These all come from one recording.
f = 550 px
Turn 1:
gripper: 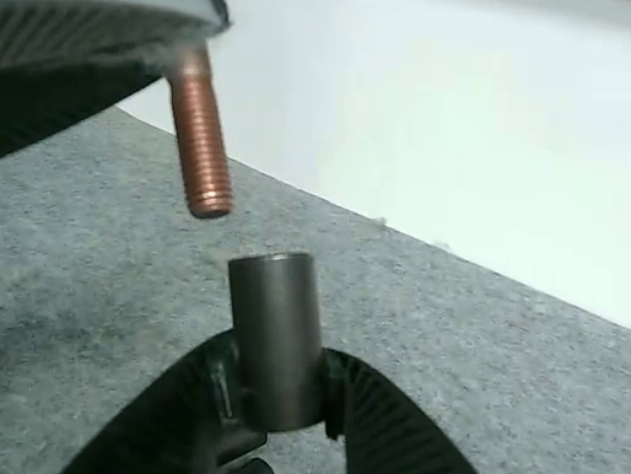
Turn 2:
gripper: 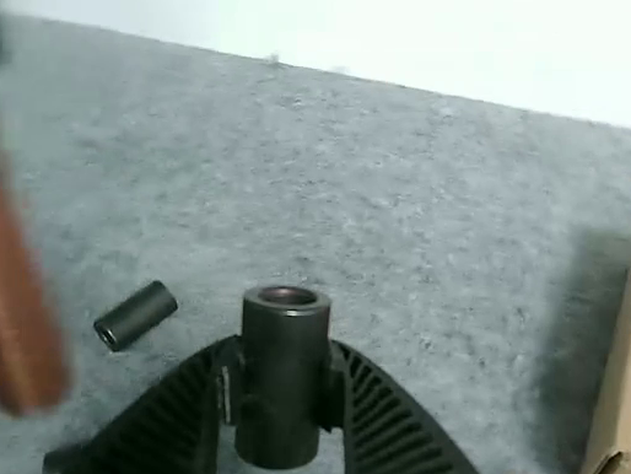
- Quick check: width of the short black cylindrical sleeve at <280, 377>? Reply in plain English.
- Best guess: 1.9 centimetres.
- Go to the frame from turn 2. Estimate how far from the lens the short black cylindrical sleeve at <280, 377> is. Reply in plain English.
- Roughly 11.4 centimetres.
